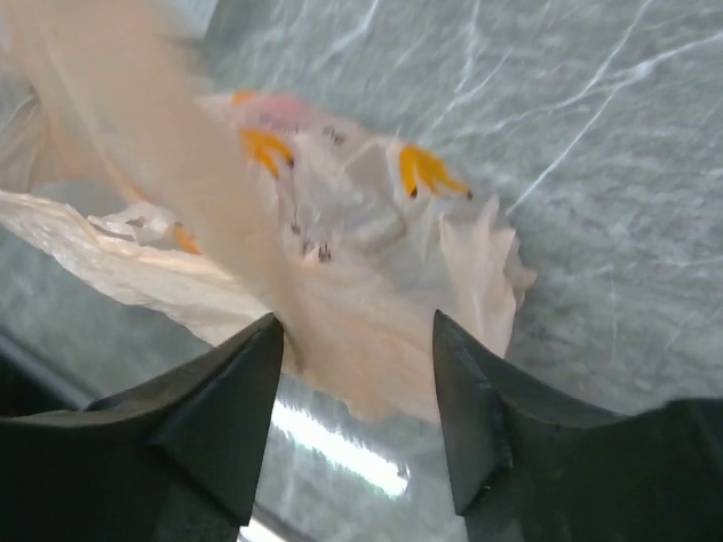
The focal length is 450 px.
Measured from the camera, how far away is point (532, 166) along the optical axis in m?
0.354

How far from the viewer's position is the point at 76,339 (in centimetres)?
46.4

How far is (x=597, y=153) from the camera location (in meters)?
0.339

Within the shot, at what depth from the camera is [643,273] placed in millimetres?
304

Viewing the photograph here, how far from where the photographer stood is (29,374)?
18.17 inches

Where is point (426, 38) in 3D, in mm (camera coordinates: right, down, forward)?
(62, -224, 428)

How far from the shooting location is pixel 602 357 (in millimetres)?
298

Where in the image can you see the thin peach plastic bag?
(145, 145)

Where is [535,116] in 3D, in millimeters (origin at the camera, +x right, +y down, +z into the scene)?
(144, -128, 366)

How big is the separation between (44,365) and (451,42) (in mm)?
520

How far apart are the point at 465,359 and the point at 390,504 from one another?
0.258 metres

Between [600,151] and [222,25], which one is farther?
[222,25]

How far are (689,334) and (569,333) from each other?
0.239ft

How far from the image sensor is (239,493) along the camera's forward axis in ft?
0.341

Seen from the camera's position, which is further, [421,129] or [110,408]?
[421,129]

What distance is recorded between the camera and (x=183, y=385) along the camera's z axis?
86 mm

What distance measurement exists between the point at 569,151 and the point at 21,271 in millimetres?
594

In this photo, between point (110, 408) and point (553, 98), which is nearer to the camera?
point (110, 408)
